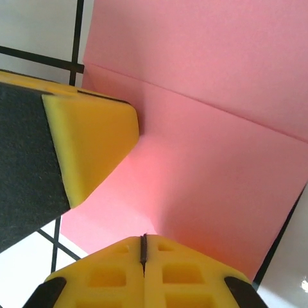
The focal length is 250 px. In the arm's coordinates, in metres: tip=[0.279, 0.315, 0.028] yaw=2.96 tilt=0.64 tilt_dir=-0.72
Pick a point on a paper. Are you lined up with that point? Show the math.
Paper: at (216, 167)
Where the gripper would land, going straight down: (164, 232)
Gap right in the picture ≈ 0.021 m
Gap up in the picture ≈ 0.030 m
Picture right, in the arm's axes = (cos(yaw), sin(yaw)) = (cos(2.96), sin(2.96)) = (-0.984, 0.181)
Picture up, in the arm's axes = (-sin(yaw), cos(yaw)) = (-0.181, -0.984)
Move = gap right · picture right + gap up · picture up = 0.021 · (-0.984, 0.181) + 0.030 · (-0.181, -0.984) = (-0.026, -0.026) m
Target = tip + move = (0.279, 0.315) + (-0.026, -0.026) = (0.253, 0.289) m
Distance to move = √((-0.026)² + (-0.026)²) = 0.037 m
Lined up (within 0.02 m)? 0.037 ≥ 0.02, so no
